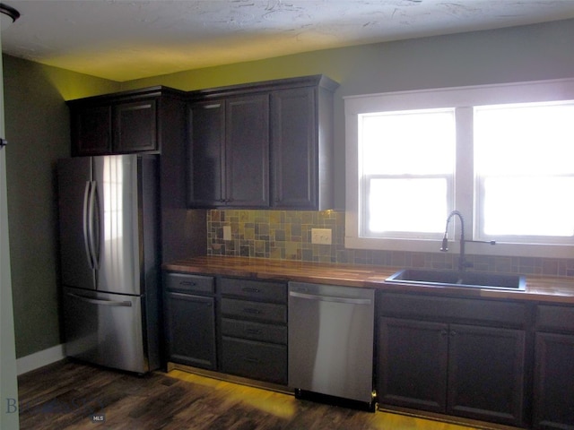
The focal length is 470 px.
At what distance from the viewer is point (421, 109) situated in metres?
3.26

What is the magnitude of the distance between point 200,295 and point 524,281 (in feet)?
7.14

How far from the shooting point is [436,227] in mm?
3291

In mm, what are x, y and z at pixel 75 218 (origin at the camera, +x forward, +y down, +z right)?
(3686, 25, -1667)

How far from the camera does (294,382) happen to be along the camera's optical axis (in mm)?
3133

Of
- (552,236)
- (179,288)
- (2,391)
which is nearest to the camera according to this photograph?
(2,391)

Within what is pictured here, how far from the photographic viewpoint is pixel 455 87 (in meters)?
3.15

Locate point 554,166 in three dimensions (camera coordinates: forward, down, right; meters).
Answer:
(2.99, -0.31, 1.71)

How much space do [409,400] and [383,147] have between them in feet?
5.70

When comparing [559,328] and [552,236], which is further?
[552,236]

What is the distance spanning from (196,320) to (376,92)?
213 cm

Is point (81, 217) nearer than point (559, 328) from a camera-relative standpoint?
No

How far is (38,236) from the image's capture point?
12.3ft

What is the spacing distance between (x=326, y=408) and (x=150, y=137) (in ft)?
7.67

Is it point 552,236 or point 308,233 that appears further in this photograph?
point 308,233

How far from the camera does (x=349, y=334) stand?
2943 millimetres

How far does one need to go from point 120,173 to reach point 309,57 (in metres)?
1.68

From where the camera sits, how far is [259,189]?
349 cm

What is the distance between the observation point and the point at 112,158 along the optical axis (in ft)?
11.3

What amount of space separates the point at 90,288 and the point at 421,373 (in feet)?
8.28

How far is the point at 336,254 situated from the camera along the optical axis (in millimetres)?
3570

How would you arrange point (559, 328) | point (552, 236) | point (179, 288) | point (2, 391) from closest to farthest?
point (2, 391), point (559, 328), point (552, 236), point (179, 288)

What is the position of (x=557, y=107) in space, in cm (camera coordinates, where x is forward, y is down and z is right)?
(296, -68, 172)
